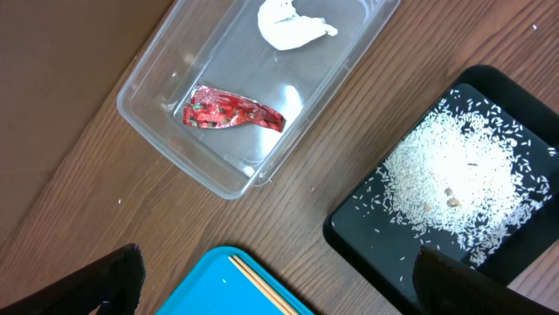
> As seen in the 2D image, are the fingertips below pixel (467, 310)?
No.
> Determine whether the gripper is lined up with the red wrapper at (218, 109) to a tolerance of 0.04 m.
No.
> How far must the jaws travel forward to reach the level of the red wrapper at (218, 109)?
29.5 cm along the approach axis.
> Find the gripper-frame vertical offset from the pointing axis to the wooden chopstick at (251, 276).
It's 23.8 cm down.
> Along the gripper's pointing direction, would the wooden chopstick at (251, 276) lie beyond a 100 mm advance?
Yes.
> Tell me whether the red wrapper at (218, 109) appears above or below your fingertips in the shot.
In the shot, the red wrapper at (218, 109) is above the fingertips.
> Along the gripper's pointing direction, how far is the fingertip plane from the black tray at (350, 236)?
That'd be 22.1 cm.
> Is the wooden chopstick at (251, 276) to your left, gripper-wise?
Yes.
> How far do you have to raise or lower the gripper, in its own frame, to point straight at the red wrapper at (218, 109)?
It's 2.9 cm down.
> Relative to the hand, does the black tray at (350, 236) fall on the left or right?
Should be right.
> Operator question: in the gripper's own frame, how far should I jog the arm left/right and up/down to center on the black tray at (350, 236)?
Go 9.4 cm right and 17.7 cm down.
